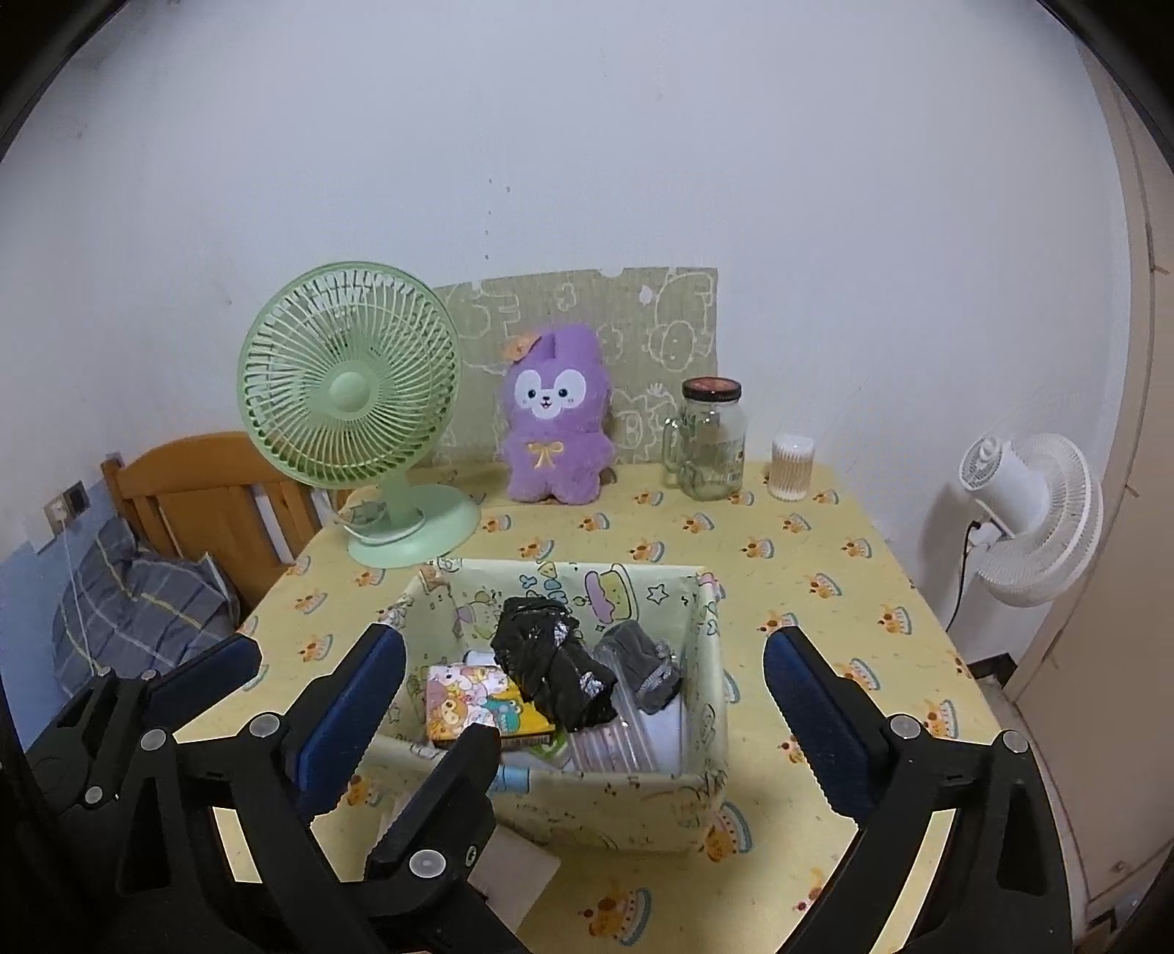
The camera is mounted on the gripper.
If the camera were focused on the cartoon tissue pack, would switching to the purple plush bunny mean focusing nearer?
no
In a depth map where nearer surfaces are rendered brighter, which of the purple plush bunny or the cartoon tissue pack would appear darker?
the purple plush bunny
